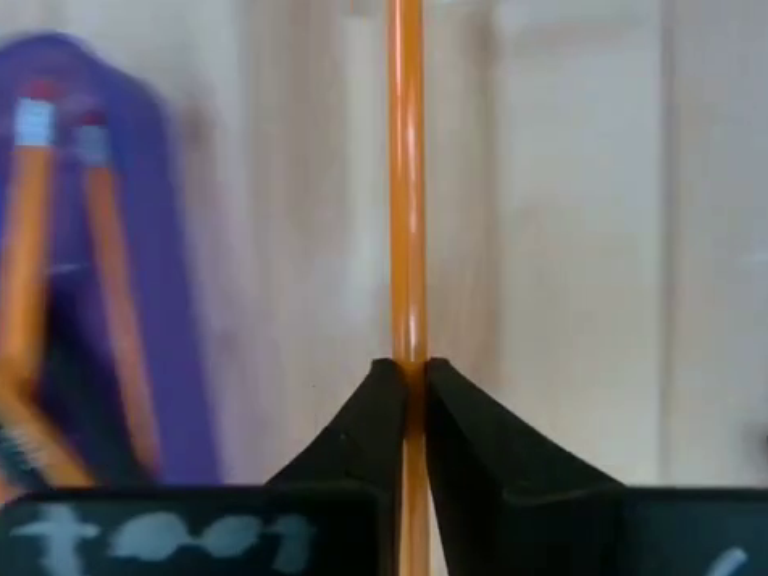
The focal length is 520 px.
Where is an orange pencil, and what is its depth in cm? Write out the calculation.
Pixel: (102, 204)
Endpoints: (87, 116), (147, 467)
Size in the image = √((147 − 87)² + (467 − 116)²) = 356 px
Physical size ≈ 12.7 cm
Distance = focal length × physical size ÷ size in the image = 520 × 12.7 ÷ 356 = 18.6 cm
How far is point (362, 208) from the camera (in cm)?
16.3
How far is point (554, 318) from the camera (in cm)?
15.0
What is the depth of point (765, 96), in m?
0.129
